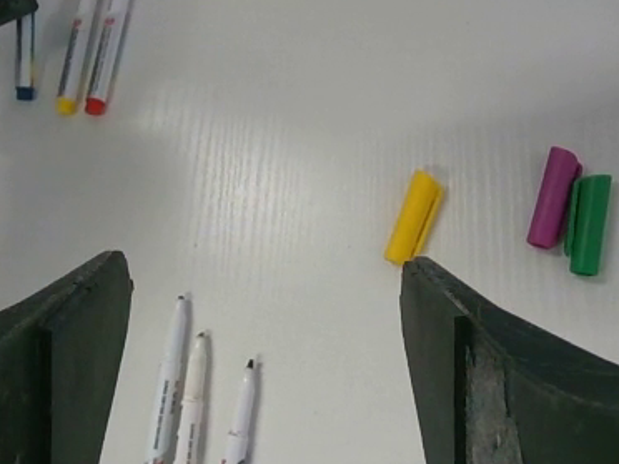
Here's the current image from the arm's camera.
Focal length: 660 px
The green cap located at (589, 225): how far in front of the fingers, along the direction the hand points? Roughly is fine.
About 7 centimetres along the axis.
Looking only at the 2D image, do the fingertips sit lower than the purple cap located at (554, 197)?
Yes.
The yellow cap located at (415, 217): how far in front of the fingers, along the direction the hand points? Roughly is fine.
About 9 centimetres along the axis.
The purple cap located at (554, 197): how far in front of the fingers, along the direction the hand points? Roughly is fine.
About 9 centimetres along the axis.
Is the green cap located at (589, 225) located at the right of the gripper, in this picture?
yes
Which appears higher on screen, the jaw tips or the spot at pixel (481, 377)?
In the picture, the jaw tips appear higher than the spot at pixel (481, 377).
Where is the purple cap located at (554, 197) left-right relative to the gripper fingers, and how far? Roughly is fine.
11 centimetres right, more or less.
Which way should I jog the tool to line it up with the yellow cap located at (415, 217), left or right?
My answer: right.
